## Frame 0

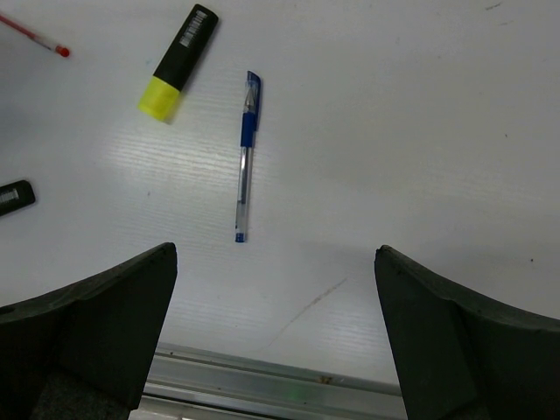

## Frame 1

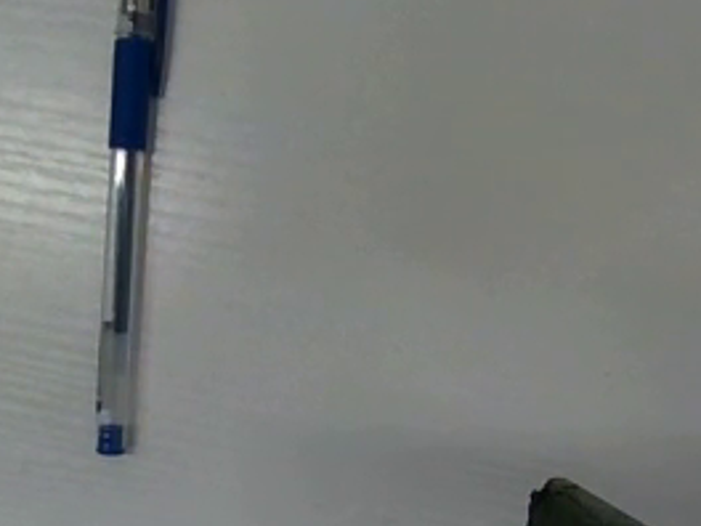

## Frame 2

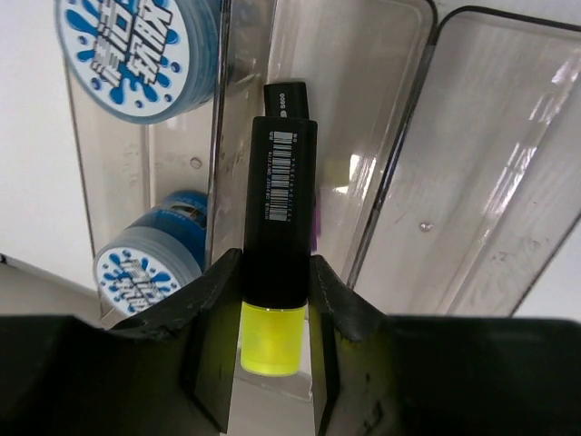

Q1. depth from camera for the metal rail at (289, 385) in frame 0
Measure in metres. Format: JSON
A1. {"estimate_m": 0.321}

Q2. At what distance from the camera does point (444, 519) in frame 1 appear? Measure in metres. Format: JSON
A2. {"estimate_m": 0.286}

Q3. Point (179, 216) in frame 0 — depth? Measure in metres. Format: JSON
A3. {"estimate_m": 0.312}

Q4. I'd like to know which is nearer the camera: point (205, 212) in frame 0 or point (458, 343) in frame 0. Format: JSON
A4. {"estimate": "point (458, 343) in frame 0"}

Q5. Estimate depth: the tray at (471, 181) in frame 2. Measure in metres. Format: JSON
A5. {"estimate_m": 0.204}

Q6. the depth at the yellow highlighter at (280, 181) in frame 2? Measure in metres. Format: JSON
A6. {"estimate_m": 0.137}

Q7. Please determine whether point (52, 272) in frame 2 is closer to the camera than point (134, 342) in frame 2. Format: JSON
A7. {"estimate": false}

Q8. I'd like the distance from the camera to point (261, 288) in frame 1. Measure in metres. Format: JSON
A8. {"estimate_m": 0.286}

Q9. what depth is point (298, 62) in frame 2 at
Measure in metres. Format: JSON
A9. {"estimate_m": 0.196}

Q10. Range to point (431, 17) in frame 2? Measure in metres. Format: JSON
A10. {"estimate_m": 0.171}

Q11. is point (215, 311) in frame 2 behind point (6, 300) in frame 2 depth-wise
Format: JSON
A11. {"estimate": false}

